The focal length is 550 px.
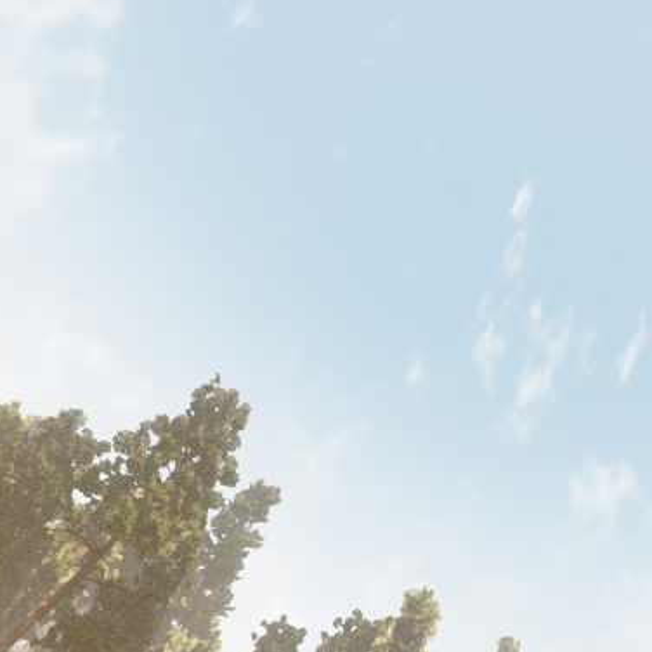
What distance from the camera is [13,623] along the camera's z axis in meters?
70.0

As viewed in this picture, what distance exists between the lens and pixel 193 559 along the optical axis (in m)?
65.3

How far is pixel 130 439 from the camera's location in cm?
6475

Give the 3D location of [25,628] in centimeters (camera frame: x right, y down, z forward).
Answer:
(-3223, 3273, 5602)

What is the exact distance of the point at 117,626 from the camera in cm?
6047

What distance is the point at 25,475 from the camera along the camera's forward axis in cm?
6420

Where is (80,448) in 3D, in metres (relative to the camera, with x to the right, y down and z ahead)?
(-31.29, 16.29, 70.52)

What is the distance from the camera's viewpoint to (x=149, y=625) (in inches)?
2381

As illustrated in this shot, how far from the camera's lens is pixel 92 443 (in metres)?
71.3

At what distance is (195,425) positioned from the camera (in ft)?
245

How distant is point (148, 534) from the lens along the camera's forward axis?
6426 cm

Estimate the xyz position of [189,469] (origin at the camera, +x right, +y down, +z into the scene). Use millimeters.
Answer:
(-16766, 18257, 67259)
